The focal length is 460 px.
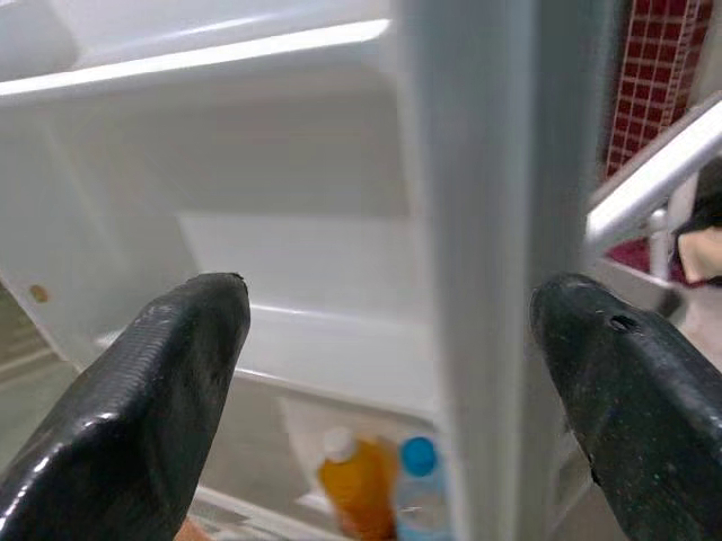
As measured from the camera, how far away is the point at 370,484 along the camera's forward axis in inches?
17.86

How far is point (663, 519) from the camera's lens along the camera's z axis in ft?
0.209

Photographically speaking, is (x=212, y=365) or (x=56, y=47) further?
(x=56, y=47)

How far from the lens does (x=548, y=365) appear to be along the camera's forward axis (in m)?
0.097

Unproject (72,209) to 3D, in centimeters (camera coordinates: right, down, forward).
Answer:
(-23.6, -5.0, 37.4)

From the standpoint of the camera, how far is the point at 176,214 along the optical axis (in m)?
0.377

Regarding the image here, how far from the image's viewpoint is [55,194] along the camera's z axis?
36.2 centimetres

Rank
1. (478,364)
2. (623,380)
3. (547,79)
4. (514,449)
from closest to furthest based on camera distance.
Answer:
1. (623,380)
2. (547,79)
3. (478,364)
4. (514,449)

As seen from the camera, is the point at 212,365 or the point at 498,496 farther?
the point at 498,496

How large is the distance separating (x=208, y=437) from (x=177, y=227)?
13.27 inches

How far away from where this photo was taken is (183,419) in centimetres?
6.9

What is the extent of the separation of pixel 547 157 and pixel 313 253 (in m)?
0.189

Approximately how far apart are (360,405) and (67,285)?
26.5 centimetres

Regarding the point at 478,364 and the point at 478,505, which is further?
the point at 478,505

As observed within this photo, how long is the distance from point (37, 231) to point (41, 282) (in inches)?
1.64

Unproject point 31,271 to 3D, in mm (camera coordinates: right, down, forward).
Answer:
(-262, 1, 363)

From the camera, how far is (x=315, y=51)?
0.173 metres

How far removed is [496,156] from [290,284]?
22.8 cm

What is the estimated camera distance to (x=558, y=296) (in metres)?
0.091

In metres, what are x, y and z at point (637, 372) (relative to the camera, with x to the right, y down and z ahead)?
(0.040, 0.015, 0.067)

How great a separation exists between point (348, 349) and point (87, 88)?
230 millimetres

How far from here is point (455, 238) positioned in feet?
0.652

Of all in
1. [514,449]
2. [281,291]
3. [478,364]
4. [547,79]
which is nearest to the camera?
[547,79]
